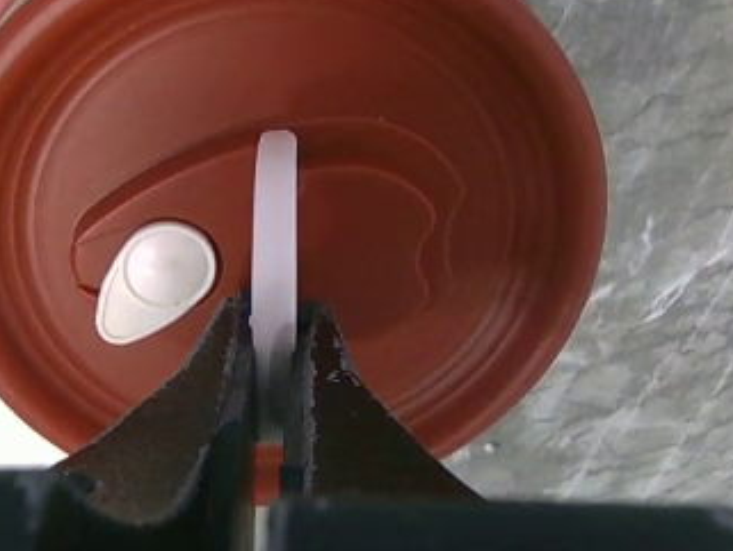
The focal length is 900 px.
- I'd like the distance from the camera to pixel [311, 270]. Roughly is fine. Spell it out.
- Fifteen centimetres.
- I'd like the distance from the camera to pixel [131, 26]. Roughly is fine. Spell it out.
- Thirteen centimetres.
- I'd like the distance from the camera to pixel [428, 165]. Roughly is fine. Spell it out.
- Fourteen centimetres.
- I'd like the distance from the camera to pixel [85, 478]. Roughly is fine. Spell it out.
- Eight centimetres.
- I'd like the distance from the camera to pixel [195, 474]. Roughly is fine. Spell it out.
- Eight centimetres.
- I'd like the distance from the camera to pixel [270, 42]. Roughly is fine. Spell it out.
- Thirteen centimetres.
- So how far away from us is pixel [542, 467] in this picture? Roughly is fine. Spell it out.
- Thirty-one centimetres.
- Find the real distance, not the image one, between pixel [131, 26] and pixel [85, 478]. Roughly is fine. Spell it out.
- Seven centimetres.
